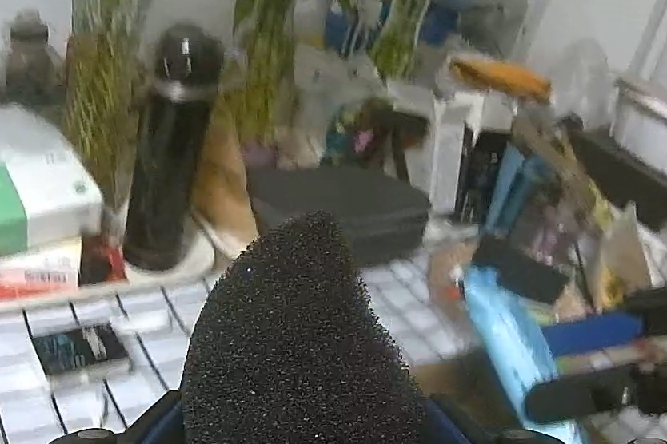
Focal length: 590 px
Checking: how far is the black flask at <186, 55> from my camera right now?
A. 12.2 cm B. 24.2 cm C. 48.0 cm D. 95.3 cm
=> C
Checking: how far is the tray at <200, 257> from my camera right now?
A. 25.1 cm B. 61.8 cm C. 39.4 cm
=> B
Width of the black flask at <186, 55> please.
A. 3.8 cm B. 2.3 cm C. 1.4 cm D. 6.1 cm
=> D
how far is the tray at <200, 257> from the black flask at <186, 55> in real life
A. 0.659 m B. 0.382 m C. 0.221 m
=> C
